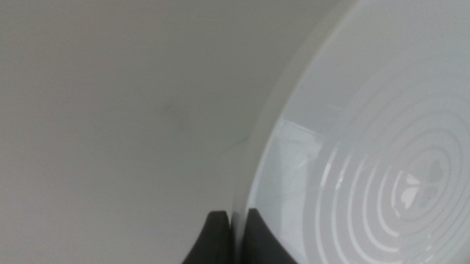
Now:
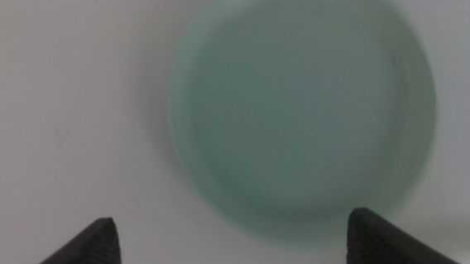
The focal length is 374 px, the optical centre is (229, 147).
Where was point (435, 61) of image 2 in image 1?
out of view
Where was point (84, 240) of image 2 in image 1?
on the gripper
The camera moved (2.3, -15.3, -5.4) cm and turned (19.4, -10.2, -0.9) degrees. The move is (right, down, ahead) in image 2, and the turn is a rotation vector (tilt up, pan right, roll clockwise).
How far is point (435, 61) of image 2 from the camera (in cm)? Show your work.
Match in image 1: out of view, so can't triangulate
Depth ≈ 28.7 cm
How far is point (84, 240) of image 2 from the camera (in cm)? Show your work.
Match in image 1: it moves with the camera, so can't triangulate
Depth ≈ 9.8 cm
